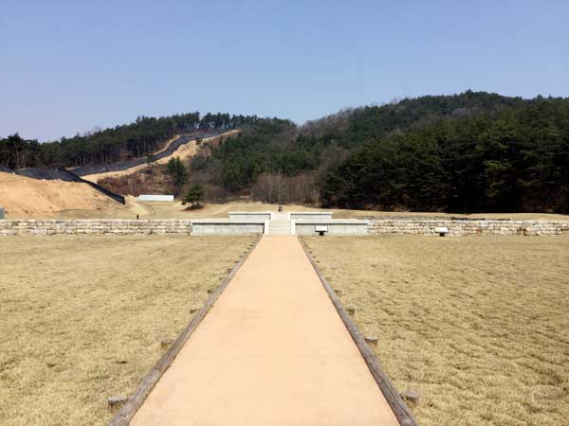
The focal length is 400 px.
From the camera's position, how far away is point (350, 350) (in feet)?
16.0

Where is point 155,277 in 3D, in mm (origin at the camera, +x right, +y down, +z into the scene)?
(-3120, 1566, 9695)

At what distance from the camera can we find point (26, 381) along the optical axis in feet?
14.0

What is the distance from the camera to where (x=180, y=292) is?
819cm

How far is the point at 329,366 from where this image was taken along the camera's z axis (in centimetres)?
439

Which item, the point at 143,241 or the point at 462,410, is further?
the point at 143,241

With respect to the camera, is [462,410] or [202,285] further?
[202,285]

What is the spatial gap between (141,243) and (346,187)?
43.1 meters

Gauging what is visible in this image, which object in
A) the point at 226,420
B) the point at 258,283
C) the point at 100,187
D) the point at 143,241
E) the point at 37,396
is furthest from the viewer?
the point at 100,187

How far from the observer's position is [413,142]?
50.8 m

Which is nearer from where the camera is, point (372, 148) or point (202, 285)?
point (202, 285)

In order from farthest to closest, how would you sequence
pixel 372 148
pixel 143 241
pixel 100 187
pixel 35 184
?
pixel 372 148, pixel 100 187, pixel 35 184, pixel 143 241

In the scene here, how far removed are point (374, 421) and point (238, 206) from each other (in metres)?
45.7

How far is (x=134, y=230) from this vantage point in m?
21.2

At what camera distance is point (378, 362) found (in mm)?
4453

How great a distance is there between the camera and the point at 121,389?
13.2ft

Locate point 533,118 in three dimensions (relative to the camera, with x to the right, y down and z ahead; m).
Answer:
(27.67, -10.49, 44.72)

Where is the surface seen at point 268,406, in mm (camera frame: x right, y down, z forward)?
(-138, 1709, 3545)

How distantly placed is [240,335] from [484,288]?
19.4 feet

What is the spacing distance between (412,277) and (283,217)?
18592 millimetres

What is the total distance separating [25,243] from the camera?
17.2 meters

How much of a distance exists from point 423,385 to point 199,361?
2428 mm

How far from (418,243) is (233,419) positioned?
15452mm
